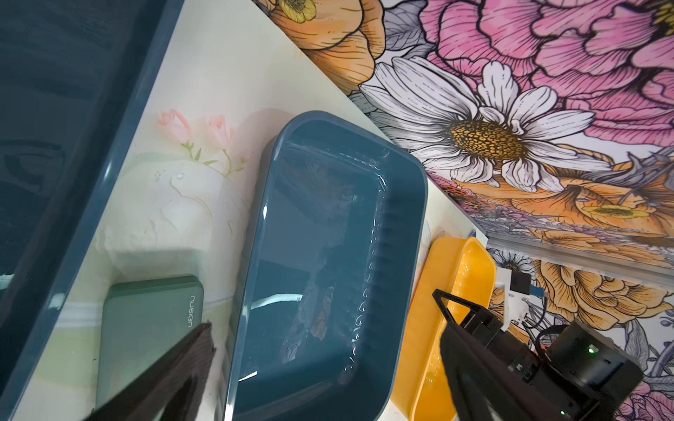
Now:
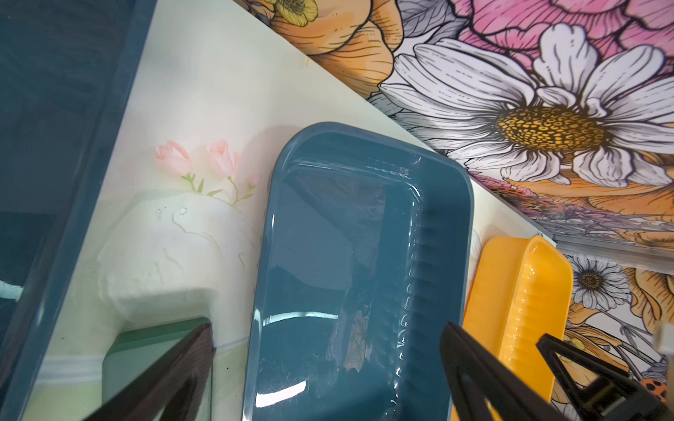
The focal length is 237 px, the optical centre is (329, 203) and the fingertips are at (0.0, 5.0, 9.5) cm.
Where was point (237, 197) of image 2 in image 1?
[230, 169]
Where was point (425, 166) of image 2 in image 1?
[392, 160]
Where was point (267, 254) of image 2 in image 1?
[261, 226]
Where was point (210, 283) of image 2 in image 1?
[200, 245]
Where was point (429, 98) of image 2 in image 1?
[400, 102]
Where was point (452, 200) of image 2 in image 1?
[411, 192]
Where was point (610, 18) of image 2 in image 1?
[526, 63]
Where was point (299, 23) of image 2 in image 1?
[297, 19]
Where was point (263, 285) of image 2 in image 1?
[255, 255]
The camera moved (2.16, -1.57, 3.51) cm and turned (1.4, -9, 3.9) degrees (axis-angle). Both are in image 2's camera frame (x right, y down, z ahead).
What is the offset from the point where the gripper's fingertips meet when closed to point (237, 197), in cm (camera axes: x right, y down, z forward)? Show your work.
Match in image 1: (230, 169)
Lens distortion: small
Corrected for the turn = (230, 169) rotated by (-1.4, 9, -3.9) degrees = (270, 182)
Parallax in x = 270 - 237 = 33 px
Pixels from centre = 270 - 329 = -59 px
Depth = (focal length * move right - pixels from centre * move ahead) / parallax = (237 * 2.16 - (-59) * 3.51) / 33 = (511.92 - (-207.09)) / 33 = 719.01 / 33 = 21.8 cm
Right of the camera = (x - centre x) * depth / focal length = (237 - 329) * 21.8 / 237 = -8.5 cm
Down from the camera = (y - centre y) * depth / focal length = (197 - 203) * 21.8 / 237 = -0.6 cm
Offset = (right, down, depth) - fingertips = (-8.5, -0.6, 21.8) - (0.0, 5.0, 9.5) = (-8.5, -5.6, 12.3) cm
Between the fingers? no
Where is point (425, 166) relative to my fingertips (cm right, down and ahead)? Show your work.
Match in image 1: (392, 160)
Lens distortion: small
Corrected for the turn = (392, 160) rotated by (-1.4, 9, -3.9) degrees = (430, 158)
Parallax in y = 158 - 166 = -8 px, too small to triangulate
Estimated depth ~ 26.5 cm
Right of the camera = (x - centre x) * depth / focal length = (425 - 329) * 26.5 / 237 = 10.7 cm
Down from the camera = (y - centre y) * depth / focal length = (166 - 203) * 26.5 / 237 = -4.1 cm
Offset = (right, down, depth) - fingertips = (10.7, -4.1, 26.5) - (0.0, 5.0, 9.5) = (10.7, -9.1, 17.0) cm
Between the fingers? no
